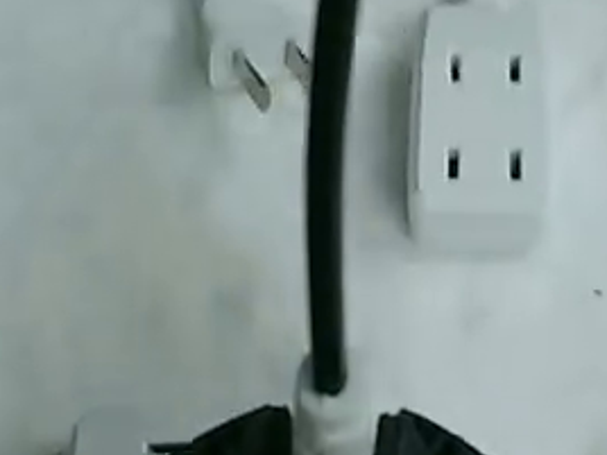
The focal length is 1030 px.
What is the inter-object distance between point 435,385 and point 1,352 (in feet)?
0.295

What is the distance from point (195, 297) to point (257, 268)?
1.4 cm

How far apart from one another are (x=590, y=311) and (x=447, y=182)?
0.128ft

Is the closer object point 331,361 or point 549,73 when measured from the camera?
point 331,361

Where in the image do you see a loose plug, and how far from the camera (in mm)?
(250, 50), 232 mm

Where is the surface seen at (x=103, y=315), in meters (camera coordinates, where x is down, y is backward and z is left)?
(0.019, -0.217, 0.042)

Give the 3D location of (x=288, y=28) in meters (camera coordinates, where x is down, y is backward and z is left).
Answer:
(-0.046, -0.242, 0.003)

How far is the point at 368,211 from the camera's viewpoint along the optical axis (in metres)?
0.221

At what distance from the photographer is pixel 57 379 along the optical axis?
0.211 metres

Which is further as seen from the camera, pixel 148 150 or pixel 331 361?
pixel 148 150

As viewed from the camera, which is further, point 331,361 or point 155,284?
point 155,284

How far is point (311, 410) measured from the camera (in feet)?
0.392

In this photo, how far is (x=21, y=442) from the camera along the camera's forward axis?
0.205 m

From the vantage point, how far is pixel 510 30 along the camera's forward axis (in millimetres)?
224

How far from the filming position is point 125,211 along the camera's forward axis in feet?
0.753

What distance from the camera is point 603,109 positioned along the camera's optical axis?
0.743 ft

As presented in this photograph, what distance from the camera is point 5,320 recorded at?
0.219m

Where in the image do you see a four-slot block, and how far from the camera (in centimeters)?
(476, 118), 21.3 centimeters
